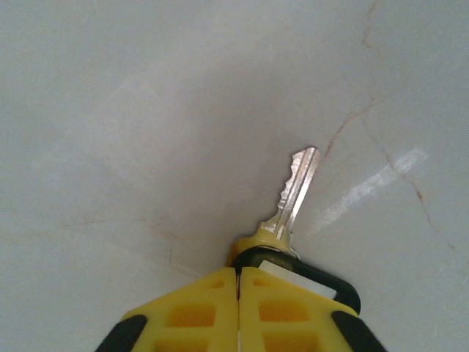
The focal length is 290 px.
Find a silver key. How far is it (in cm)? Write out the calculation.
Position in the image: (305, 163)
Edge pixels: (274, 235), (305, 149)
Size in pixels = √((305 − 274)² + (235 − 149)²) = 91 px
Actual size ≈ 3.0 cm
Distance from the camera = focal length × actual size / size in pixels = 290 × 3.0 / 91 = 9.6 cm
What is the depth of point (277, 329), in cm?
5.9
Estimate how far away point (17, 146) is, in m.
0.086
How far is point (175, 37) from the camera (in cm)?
8.0
